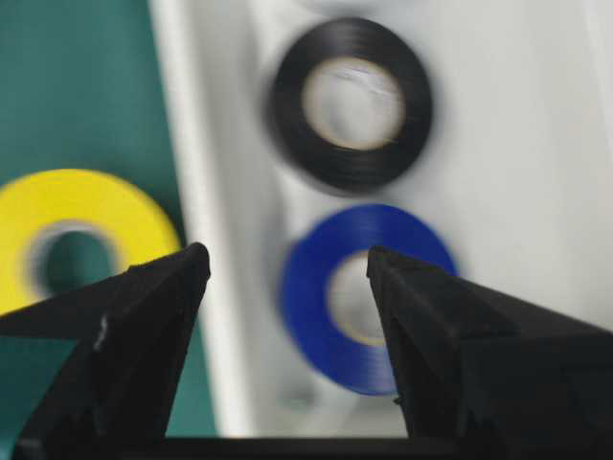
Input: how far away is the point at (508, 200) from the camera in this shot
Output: The point at (508, 200) sits about 11.0 in away.
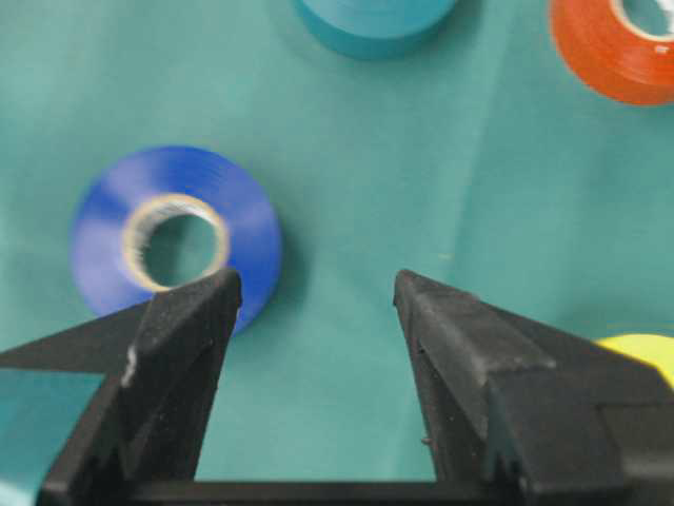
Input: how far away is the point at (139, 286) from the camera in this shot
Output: The point at (139, 286) sits about 9.7 in away.
